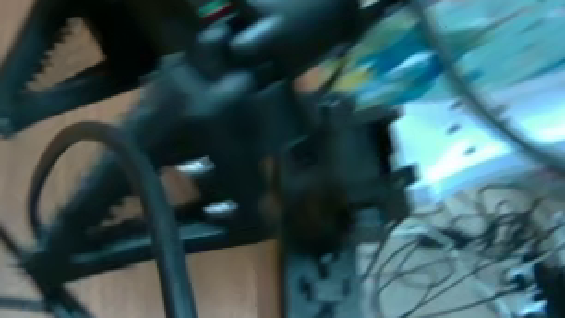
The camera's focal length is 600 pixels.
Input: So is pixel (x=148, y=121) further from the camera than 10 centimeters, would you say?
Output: yes
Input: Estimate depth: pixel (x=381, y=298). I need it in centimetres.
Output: ~146.5 centimeters
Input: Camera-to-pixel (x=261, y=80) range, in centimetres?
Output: ~17.9 centimeters
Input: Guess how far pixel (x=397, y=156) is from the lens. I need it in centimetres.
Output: ~42.6 centimeters
